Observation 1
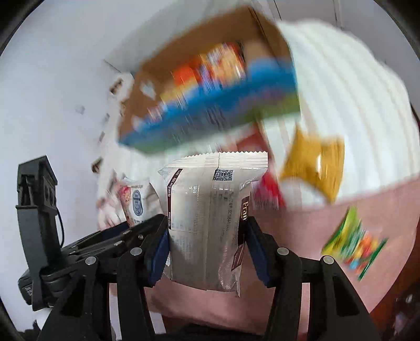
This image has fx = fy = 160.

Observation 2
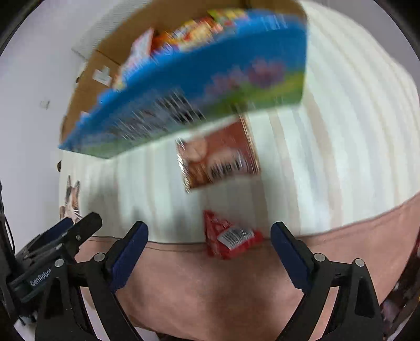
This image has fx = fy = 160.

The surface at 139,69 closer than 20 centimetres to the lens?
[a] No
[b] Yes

b

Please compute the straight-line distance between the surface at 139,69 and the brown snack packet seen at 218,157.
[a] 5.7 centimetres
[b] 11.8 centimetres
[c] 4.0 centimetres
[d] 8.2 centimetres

b

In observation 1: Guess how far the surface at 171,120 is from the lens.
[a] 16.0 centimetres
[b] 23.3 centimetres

b

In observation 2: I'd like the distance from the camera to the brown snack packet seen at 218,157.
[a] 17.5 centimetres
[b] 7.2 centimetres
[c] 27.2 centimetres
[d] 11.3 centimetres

a

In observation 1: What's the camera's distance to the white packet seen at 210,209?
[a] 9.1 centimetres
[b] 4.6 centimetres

a

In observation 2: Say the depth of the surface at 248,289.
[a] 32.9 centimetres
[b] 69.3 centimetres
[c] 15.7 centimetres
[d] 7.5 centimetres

c

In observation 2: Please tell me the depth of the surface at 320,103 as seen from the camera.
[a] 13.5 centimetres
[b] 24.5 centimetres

a

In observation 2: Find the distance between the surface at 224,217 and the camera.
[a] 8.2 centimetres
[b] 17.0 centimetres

b

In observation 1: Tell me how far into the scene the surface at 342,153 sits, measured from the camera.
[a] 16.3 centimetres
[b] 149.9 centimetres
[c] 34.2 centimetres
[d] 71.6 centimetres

a

